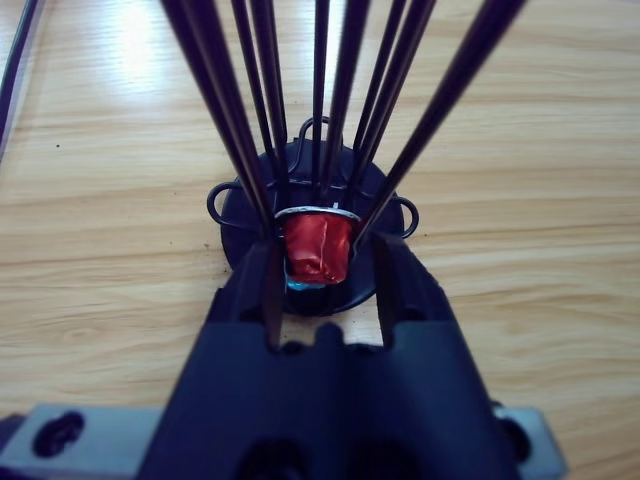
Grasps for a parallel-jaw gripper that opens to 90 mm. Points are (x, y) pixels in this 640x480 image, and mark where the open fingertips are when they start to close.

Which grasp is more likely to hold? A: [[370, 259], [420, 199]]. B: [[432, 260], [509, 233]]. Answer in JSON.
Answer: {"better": "A", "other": "misses"}

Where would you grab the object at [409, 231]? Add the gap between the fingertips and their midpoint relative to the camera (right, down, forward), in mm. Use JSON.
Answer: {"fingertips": [[374, 231], [420, 224]], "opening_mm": 30, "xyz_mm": [43, -16, 182]}

